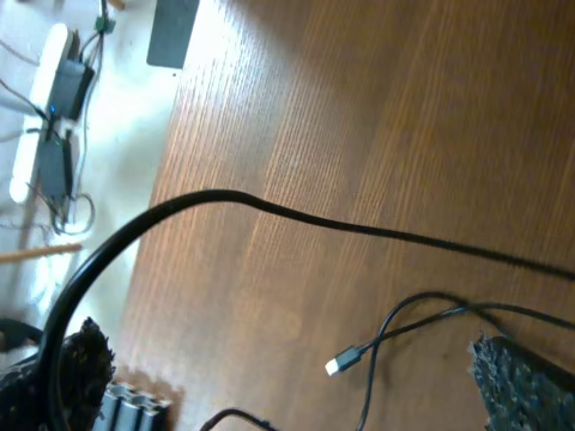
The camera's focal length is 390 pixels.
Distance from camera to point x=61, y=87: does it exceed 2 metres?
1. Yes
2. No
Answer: 2. No
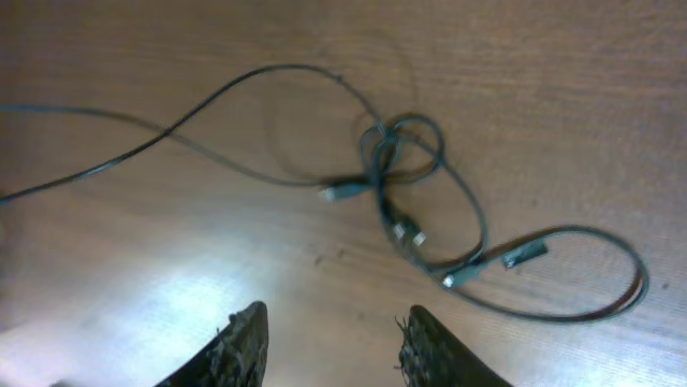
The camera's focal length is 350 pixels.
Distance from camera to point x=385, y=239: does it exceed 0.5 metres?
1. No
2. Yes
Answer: 1. No
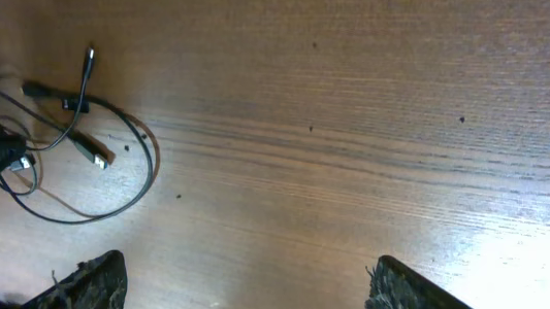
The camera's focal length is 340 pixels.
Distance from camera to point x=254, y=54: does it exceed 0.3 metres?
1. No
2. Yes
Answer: 1. No
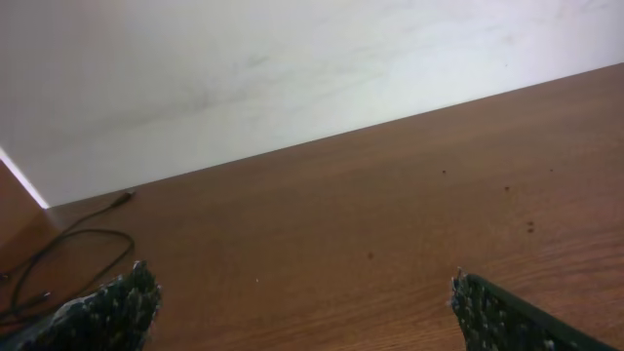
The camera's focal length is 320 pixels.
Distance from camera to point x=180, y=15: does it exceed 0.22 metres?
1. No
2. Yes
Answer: 2. Yes
